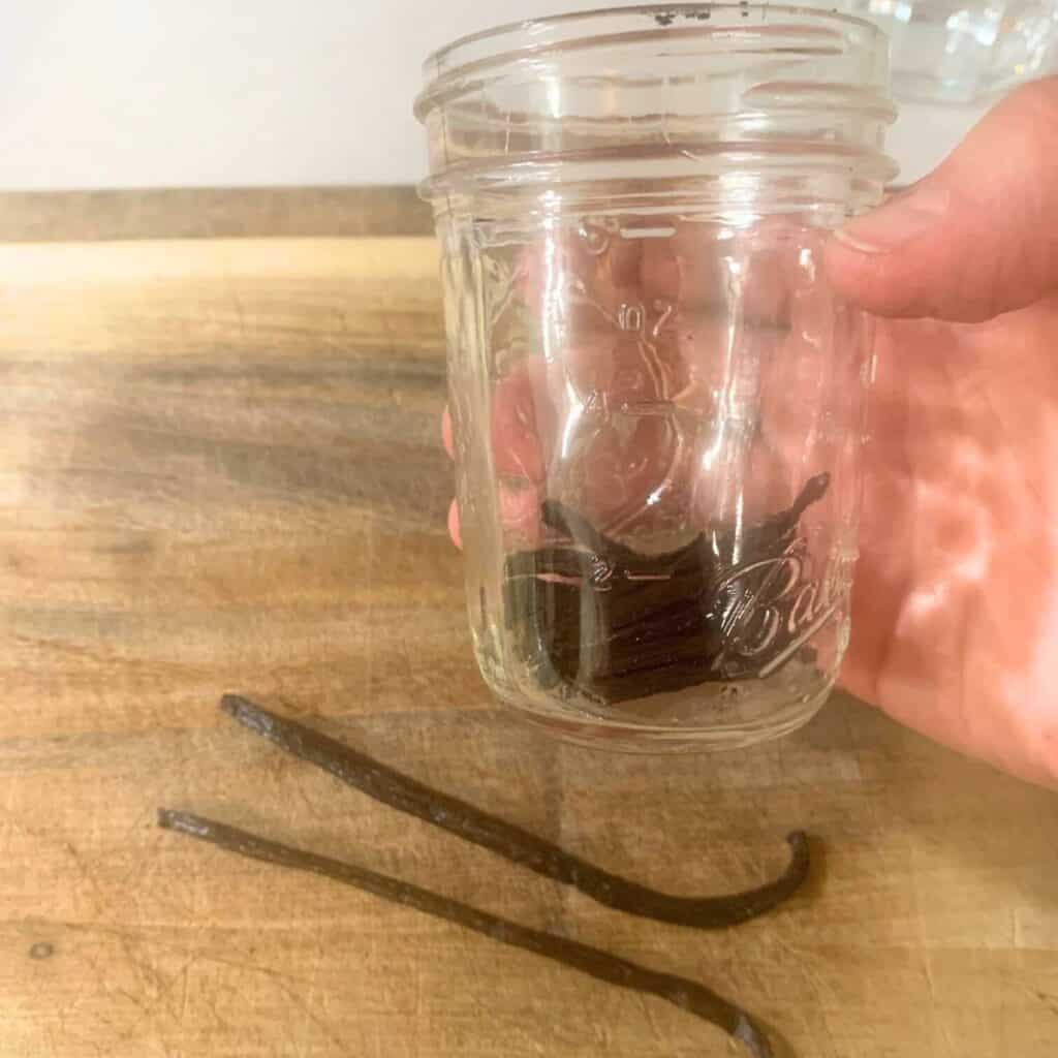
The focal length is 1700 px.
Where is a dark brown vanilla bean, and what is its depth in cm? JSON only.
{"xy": [514, 834], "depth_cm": 37.0}
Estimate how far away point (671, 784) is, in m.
0.374
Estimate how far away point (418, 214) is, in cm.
40.2
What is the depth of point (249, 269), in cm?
40.2
